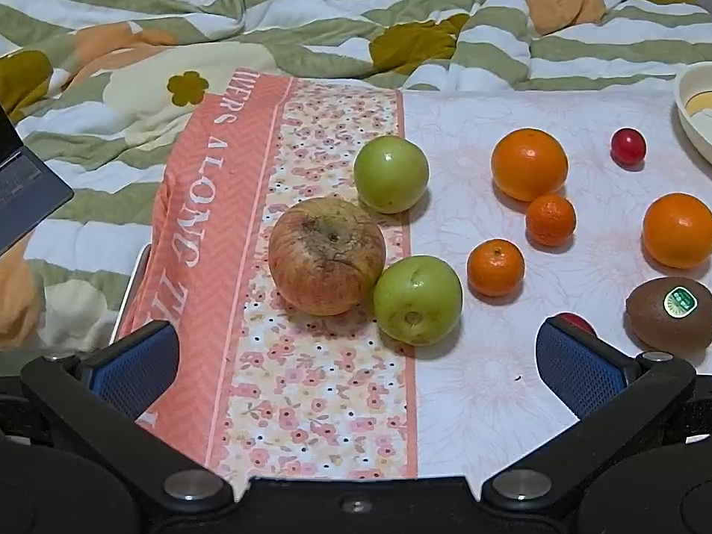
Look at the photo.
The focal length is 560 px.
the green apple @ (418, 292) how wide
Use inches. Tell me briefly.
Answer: Close to 2.0 in.
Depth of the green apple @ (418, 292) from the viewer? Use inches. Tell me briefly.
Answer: Around 12.2 in.
